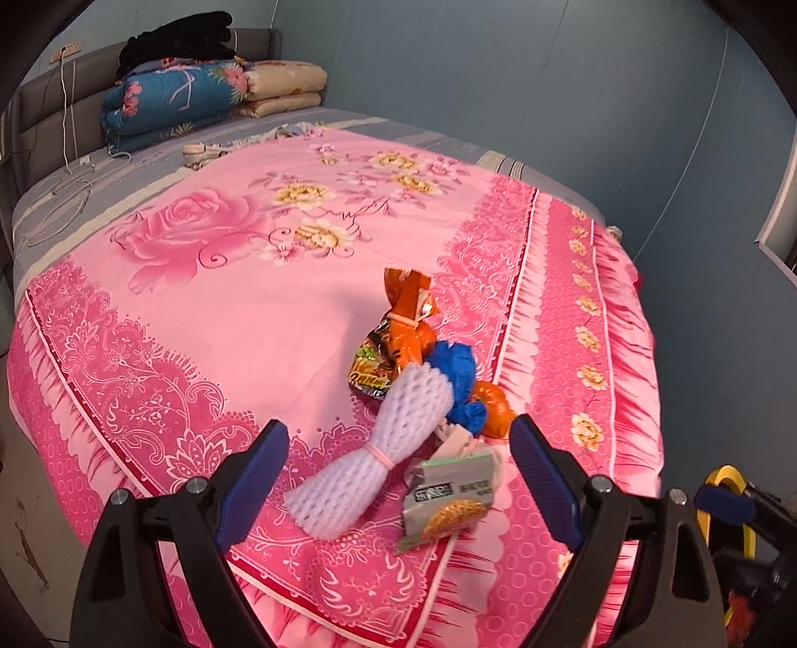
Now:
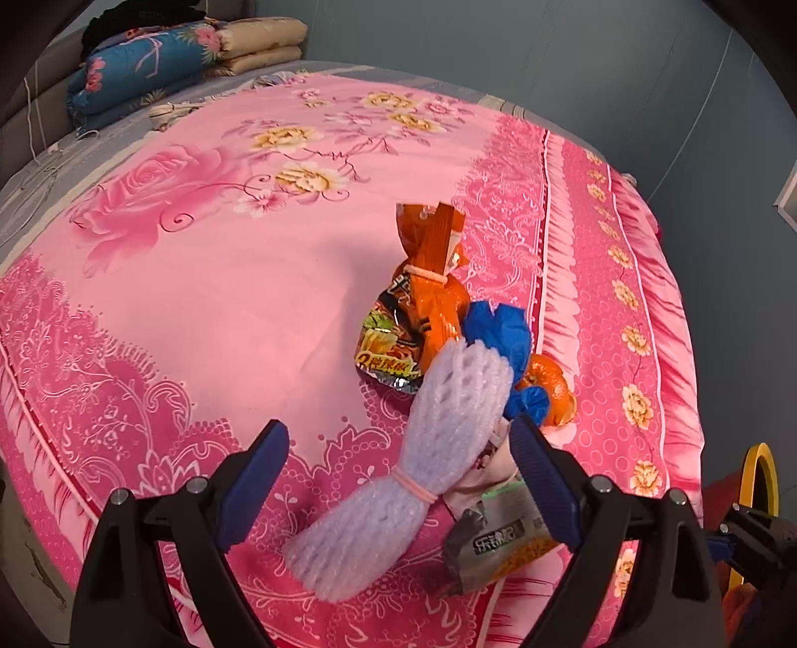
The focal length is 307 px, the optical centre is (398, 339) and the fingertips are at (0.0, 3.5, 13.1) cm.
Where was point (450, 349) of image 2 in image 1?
[408, 368]
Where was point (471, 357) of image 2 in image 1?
[420, 373]
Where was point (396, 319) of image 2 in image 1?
[379, 351]
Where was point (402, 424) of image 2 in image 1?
[375, 421]
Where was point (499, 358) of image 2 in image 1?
[440, 375]
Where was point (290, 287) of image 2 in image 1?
[303, 323]
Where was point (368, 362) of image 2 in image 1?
[357, 379]
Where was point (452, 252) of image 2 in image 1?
[421, 304]
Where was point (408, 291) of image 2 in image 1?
[389, 331]
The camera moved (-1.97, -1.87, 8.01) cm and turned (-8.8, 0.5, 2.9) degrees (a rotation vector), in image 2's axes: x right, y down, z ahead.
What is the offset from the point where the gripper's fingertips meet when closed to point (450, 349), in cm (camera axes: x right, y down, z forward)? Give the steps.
Match in image 1: (408, 368)
Lens distortion: small
Corrected for the turn = (408, 368) rotated by (8.8, -0.5, -2.9) degrees = (406, 320)
Shift in x = 406 - 450 = -44 px
Pixels from centre = 406 - 398 = 8 px
Depth = (focal length * move right - pixels from centre * move ahead) / shift = (307 * (-1.97) - 8 * 8.01) / (-44) = (-604.79 - 64.08) / (-44) = -668.87 / (-44) = 15.2 cm
Right of the camera = (x - centre x) * depth / focal length = (450 - 398) * 15.2 / 307 = 2.6 cm
Down from the camera = (y - centre y) * depth / focal length = (349 - 339) * 15.2 / 307 = 0.5 cm
From the fingertips = (right, down, depth) - fingertips = (2.6, 0.5, 15.2) - (0.0, 3.5, 13.1) = (2.6, -3.0, 2.1) cm
Between the fingers? no
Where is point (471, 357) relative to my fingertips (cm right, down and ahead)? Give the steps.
Match in image 1: (420, 373)
Lens distortion: small
Corrected for the turn = (420, 373) rotated by (8.8, -0.5, -2.9) degrees = (418, 325)
Shift in x = 418 - 471 = -53 px
Pixels from centre = 418 - 398 = 20 px
Depth = (focal length * move right - pixels from centre * move ahead) / shift = (307 * (-1.97) - 20 * 8.01) / (-53) = (-604.79 - 160.2) / (-53) = -764.99 / (-53) = 14.4 cm
Right of the camera = (x - centre x) * depth / focal length = (471 - 398) * 14.4 / 307 = 3.4 cm
Down from the camera = (y - centre y) * depth / focal length = (357 - 339) * 14.4 / 307 = 0.8 cm
From the fingertips = (right, down, depth) - fingertips = (3.4, 0.8, 14.4) - (0.0, 3.5, 13.1) = (3.4, -2.7, 1.3) cm
Between the fingers? no
